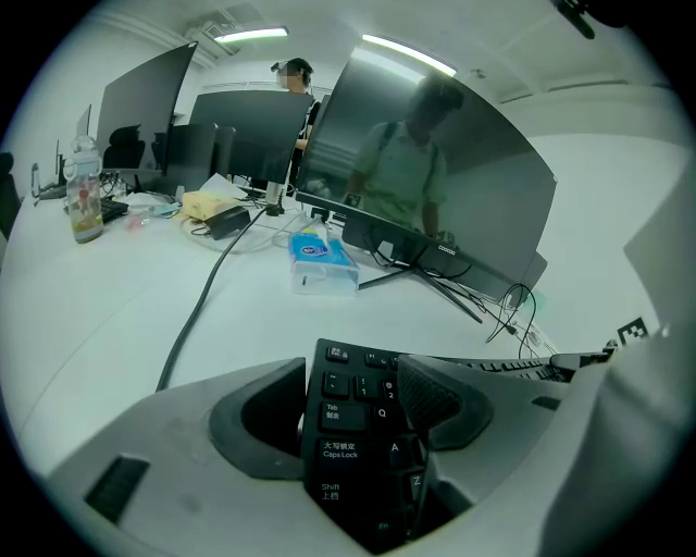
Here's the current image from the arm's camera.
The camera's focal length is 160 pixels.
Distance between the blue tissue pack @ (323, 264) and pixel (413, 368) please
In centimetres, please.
17.0cm
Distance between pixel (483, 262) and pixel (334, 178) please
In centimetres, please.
36.2cm
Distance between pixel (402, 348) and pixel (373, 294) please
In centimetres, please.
11.0cm
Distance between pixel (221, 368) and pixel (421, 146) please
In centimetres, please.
39.8cm
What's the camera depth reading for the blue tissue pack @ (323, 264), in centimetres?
21.7cm
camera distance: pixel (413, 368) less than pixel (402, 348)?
Yep
